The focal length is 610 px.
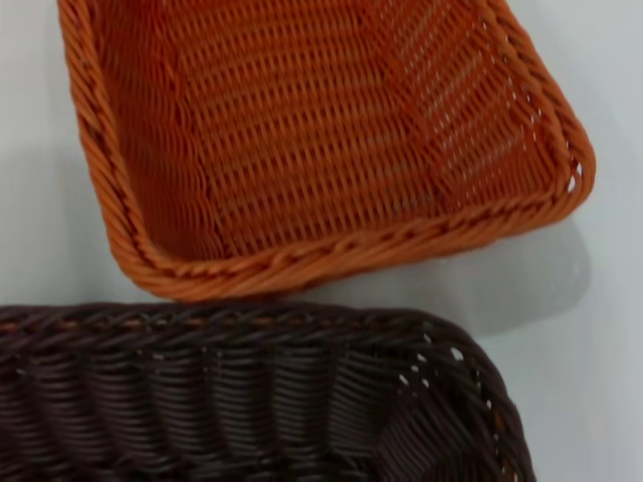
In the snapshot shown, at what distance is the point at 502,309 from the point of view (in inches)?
13.73

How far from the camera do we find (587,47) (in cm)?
42.5
